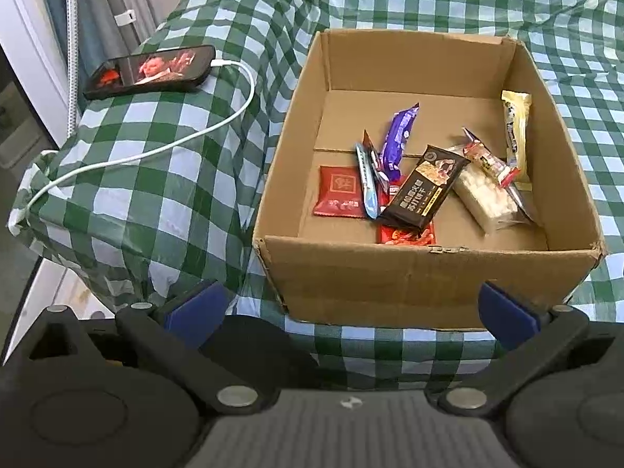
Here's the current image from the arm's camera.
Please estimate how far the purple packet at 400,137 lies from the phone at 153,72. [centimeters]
Roughly 29.9 cm
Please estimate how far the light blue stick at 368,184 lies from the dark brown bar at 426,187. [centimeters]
Roughly 6.5 cm
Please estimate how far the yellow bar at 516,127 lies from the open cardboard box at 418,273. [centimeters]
Roughly 23.9 cm
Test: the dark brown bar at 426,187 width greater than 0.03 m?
Yes
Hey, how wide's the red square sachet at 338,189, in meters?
Roughly 0.048 m
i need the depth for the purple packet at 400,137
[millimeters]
Roughly 460 mm
